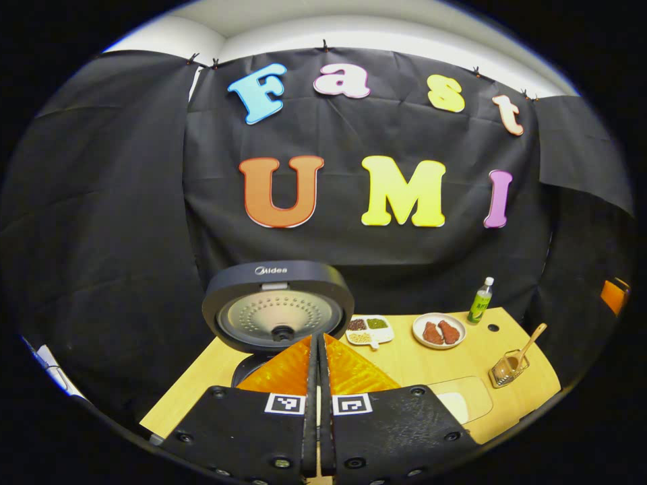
point (435, 301) distance from viewpoint ... 82.9 centimetres
camera range to point (248, 104) ... 68.4 centimetres
closer one (point (397, 345), point (337, 387)) ... Point (337, 387)
